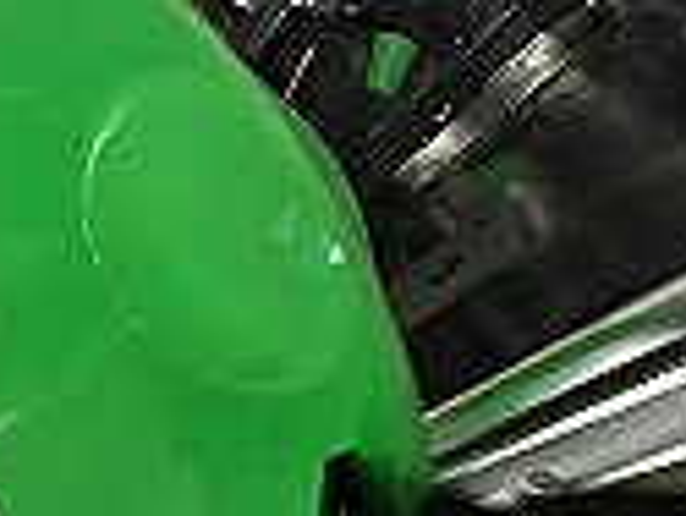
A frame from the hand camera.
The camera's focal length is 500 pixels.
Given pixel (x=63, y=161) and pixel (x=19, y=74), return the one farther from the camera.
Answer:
pixel (x=63, y=161)
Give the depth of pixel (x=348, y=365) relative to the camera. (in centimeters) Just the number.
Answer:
14.1
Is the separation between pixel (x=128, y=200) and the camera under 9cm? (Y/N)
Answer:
N.
